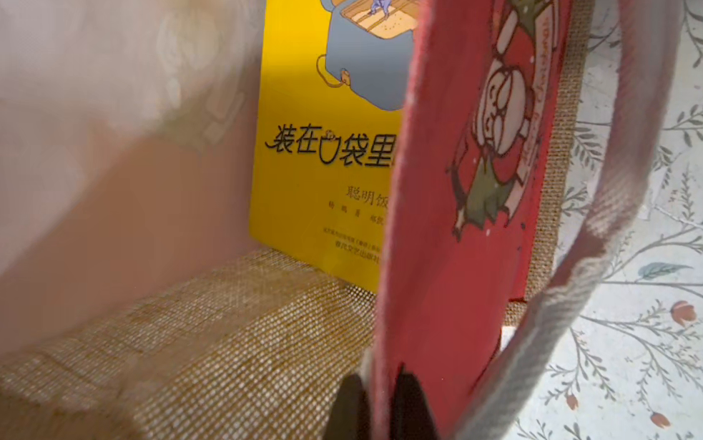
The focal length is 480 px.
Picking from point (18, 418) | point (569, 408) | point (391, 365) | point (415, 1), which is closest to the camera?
point (391, 365)

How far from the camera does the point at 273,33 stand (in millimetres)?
227

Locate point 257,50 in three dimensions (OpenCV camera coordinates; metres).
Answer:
(-0.047, -0.081, 0.237)

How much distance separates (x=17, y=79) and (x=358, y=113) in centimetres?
12.5

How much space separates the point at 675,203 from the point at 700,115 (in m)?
0.045

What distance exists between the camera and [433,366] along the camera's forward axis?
0.355ft

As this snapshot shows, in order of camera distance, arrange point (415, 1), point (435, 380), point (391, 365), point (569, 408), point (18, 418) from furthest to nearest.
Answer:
point (569, 408) > point (415, 1) > point (18, 418) > point (435, 380) > point (391, 365)

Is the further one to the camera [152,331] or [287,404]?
[152,331]

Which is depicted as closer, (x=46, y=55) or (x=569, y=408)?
(x=46, y=55)

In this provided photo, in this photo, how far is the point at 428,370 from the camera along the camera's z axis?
106mm

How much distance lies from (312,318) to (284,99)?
3.75 inches

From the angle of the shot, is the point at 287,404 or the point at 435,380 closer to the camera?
the point at 435,380

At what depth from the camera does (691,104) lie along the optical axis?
232 mm

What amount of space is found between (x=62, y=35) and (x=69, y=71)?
0.040 feet

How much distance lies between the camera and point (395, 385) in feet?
0.303

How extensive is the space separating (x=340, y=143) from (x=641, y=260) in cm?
17.7

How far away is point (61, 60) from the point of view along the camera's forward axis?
0.178m

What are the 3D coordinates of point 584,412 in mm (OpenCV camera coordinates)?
(136, 101, 289)

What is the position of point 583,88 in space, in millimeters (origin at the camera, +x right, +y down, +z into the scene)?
(130, -69, 253)

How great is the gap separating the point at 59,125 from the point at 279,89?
90mm

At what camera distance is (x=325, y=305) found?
0.720 ft

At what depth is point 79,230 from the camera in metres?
0.200

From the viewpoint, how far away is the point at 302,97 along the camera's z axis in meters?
0.225
